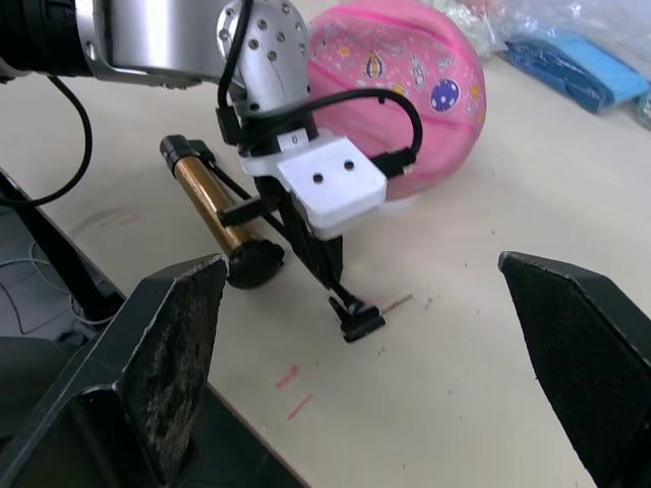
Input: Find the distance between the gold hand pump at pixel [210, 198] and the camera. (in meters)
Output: 0.323 meters
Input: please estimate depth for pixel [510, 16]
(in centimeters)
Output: 59.3 centimeters
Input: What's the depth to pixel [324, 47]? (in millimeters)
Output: 336 millimeters
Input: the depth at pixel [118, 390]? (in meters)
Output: 0.055 meters
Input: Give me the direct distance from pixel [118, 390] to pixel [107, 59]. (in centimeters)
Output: 21.6 centimeters
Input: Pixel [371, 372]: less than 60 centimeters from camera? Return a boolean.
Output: true
